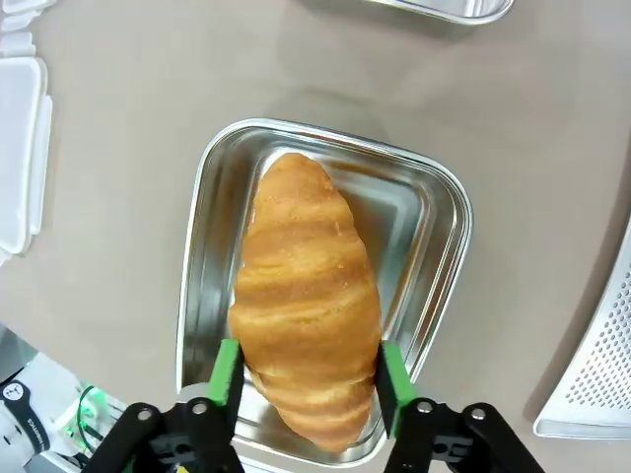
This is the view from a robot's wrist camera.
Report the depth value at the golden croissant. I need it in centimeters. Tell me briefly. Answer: 11.8 cm, roughly.
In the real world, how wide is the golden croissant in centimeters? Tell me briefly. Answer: Just about 5.3 cm.
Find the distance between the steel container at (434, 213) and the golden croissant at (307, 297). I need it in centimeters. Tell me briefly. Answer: Around 11.2 cm, point to point.
